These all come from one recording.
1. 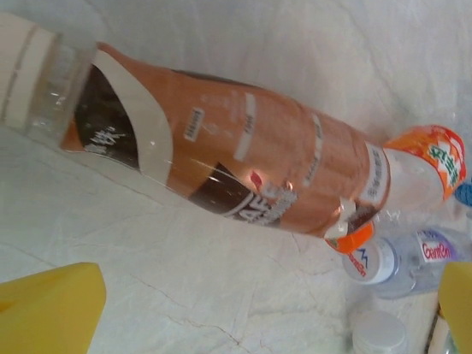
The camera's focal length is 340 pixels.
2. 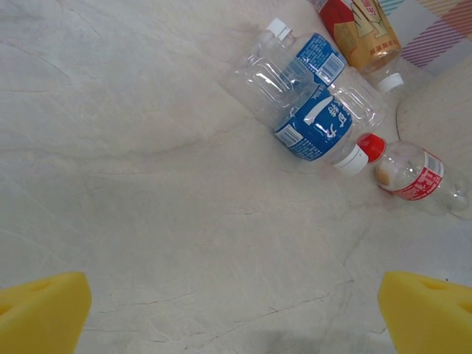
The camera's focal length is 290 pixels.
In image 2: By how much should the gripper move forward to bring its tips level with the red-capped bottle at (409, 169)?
218 mm more.
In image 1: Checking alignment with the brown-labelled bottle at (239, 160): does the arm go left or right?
Left.
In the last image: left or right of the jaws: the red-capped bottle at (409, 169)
Right, that's it.
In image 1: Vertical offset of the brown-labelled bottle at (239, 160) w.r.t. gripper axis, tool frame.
It's 21 mm up.
